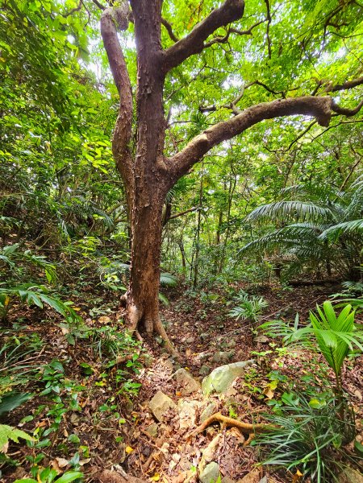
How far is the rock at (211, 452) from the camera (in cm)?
137.7
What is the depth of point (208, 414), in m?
1.654
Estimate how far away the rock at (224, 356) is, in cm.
237.1
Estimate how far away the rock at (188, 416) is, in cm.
172.9
